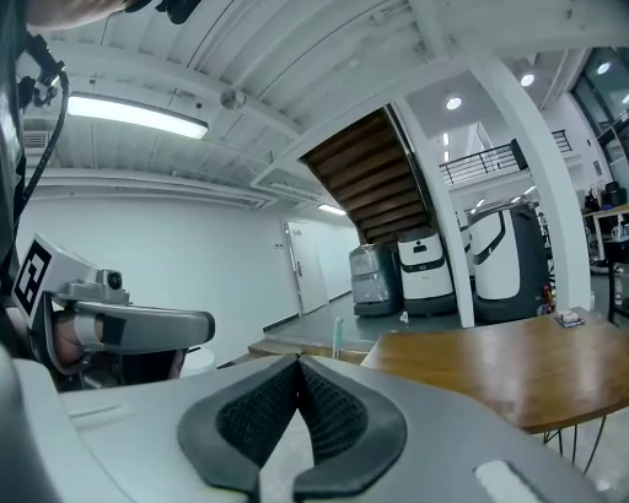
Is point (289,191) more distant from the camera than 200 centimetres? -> Yes.
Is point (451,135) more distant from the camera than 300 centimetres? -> Yes.
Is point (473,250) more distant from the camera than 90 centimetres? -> Yes.
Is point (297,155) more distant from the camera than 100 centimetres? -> Yes.
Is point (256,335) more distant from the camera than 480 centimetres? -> No.
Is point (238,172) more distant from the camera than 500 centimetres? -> No.
